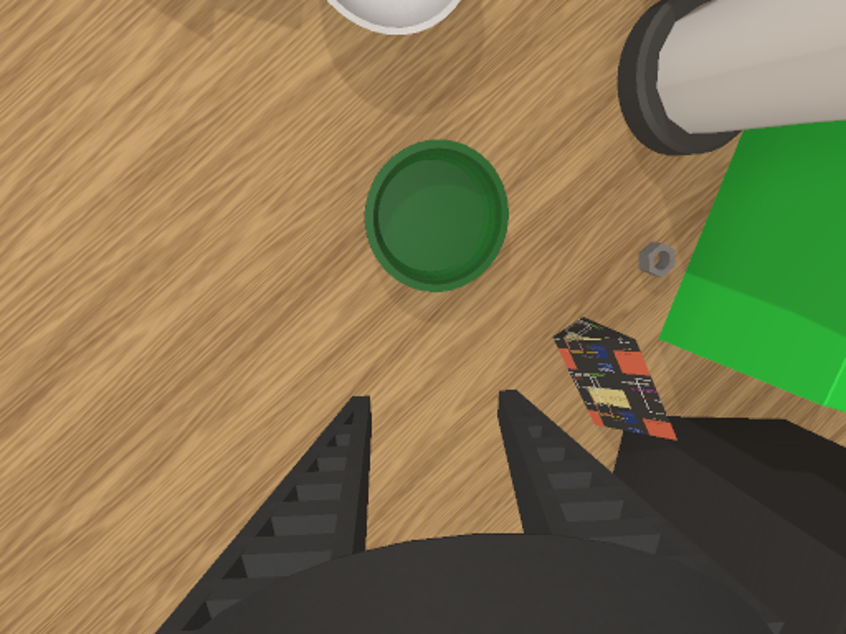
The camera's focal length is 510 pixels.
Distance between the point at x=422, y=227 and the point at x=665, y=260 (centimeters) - 16.3 centimetres
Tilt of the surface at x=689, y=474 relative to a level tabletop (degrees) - 90 deg
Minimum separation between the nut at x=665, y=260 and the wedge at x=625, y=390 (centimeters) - 4.8 centimetres
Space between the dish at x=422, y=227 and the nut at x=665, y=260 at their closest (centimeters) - 10.1 centimetres
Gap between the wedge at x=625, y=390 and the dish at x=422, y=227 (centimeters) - 7.3 centimetres
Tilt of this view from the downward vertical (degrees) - 21 deg
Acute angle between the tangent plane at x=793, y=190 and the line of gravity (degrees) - 0 deg
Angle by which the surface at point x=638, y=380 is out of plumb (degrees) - 25 deg
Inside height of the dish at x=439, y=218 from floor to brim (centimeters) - 1.3 centimetres
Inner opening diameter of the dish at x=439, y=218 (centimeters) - 7.2 centimetres
